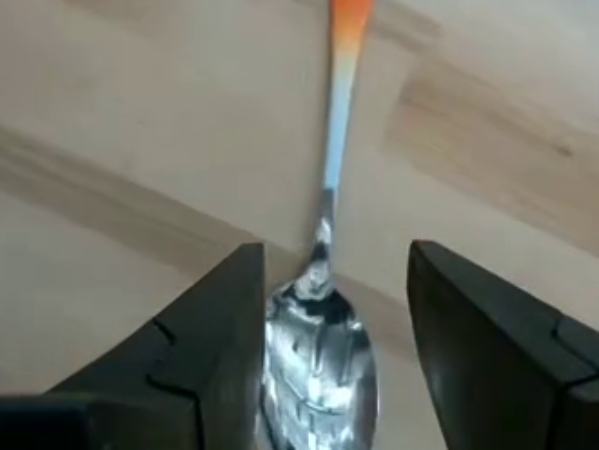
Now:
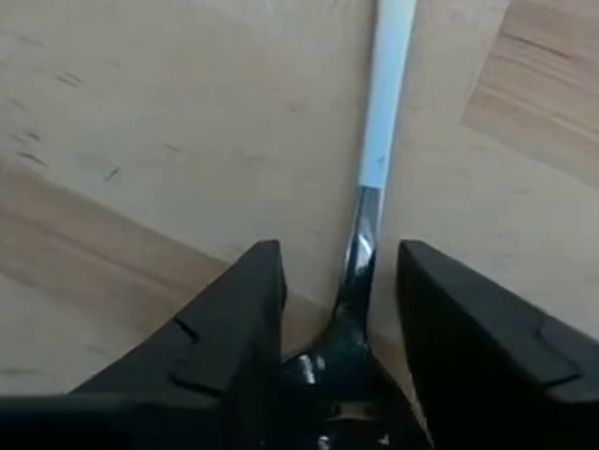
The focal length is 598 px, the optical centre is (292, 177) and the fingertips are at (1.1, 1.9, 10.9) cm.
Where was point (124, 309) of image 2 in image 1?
[181, 257]
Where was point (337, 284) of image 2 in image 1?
[309, 244]
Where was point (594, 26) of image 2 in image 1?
[453, 95]
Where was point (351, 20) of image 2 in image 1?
[314, 91]
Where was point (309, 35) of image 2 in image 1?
[291, 99]
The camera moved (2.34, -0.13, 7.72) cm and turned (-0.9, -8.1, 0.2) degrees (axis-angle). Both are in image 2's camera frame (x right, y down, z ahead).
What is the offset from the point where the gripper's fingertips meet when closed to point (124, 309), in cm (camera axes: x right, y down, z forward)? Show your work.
Match in image 1: (181, 257)
Lens distortion: small
With the camera's turn undone = (181, 257) rotated by (0.9, 8.1, -0.2) degrees = (267, 246)
Disparity in x = 267 - 124 = 143 px
Pixels from centre = 267 - 292 = -25 px
Depth = (focal length * move right - pixels from centre * move ahead) / disparity = (598 * 2.34 - (-25) * 7.72) / 143 = (1399.32 - (-193)) / 143 = 1592.32 / 143 = 11.1 cm
Right of the camera = (x - centre x) * depth / focal length = (124 - 292) * 11.1 / 598 = -3.1 cm
Down from the camera = (y - centre y) * depth / focal length = (309 - 177) * 11.1 / 598 = 2.5 cm
From the fingertips = (right, down, depth) - fingertips = (-3.1, 2.5, 11.1) - (1.1, 1.9, 10.9) = (-4.2, 0.6, 0.2) cm
Between the fingers? maybe
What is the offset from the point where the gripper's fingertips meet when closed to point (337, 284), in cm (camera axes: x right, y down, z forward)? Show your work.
Match in image 1: (309, 244)
Lens distortion: small
With the camera's turn undone = (309, 244) rotated by (0.9, 8.1, -0.2) degrees = (395, 235)
Disparity in x = 395 - 337 = 58 px
Pixels from centre = 395 - 292 = 103 px
Depth = (focal length * move right - pixels from centre * move ahead) / disparity = (598 * 2.34 - 103 * 7.72) / 58 = (1399.32 - 795.16) / 58 = 604.16 / 58 = 10.4 cm
Right of the camera = (x - centre x) * depth / focal length = (337 - 292) * 10.4 / 598 = 0.8 cm
Down from the camera = (y - centre y) * depth / focal length = (284 - 177) * 10.4 / 598 = 1.9 cm
From the fingertips = (right, down, depth) - fingertips = (0.8, 1.9, 10.4) - (1.1, 1.9, 10.9) = (-0.3, 0.0, -0.5) cm
Between the fingers? yes
